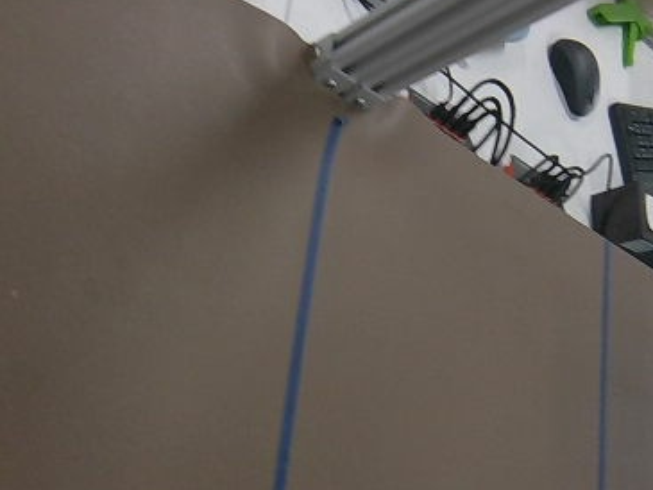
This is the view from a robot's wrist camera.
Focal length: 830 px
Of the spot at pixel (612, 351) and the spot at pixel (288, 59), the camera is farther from the spot at pixel (612, 351).
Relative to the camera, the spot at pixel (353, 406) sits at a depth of 60.2cm.
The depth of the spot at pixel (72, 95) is 51.2cm.
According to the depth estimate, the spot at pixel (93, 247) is 49.7cm from the camera.
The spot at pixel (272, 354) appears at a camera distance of 56.5cm.
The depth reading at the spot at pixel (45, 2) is 51.6cm.
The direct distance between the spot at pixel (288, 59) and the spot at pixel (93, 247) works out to 23.0cm.
